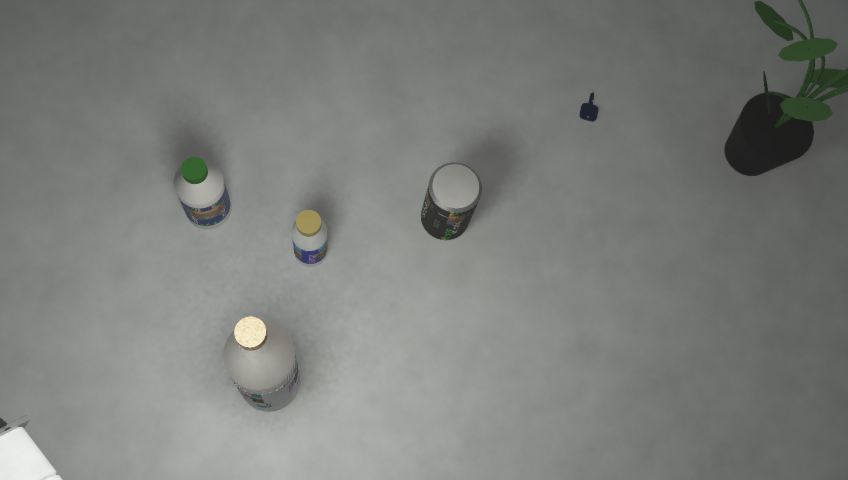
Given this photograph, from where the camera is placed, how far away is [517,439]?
1.21 m

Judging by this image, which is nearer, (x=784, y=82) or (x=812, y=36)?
(x=812, y=36)

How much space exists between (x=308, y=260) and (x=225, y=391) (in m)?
0.19

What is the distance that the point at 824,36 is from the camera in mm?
1427

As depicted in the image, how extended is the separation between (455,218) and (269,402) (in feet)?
1.04

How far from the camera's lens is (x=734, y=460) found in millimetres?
1223

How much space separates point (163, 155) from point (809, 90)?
2.728 ft

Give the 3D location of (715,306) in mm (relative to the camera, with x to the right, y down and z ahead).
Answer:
(393, 90, 1283)

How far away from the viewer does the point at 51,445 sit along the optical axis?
3.778ft

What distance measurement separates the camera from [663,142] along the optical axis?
1350 millimetres

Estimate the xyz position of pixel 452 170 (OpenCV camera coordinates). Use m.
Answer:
(0.035, -0.086, 1.175)

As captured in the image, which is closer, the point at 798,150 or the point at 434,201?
the point at 434,201

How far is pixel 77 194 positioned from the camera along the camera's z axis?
1.25 m

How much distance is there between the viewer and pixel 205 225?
123.3 cm

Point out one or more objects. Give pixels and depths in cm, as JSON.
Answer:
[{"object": "bottle", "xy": [309, 239], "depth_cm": 115.3}]

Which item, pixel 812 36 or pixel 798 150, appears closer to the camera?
pixel 812 36

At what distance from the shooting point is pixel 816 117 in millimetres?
1177

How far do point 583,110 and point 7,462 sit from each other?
86.5 cm
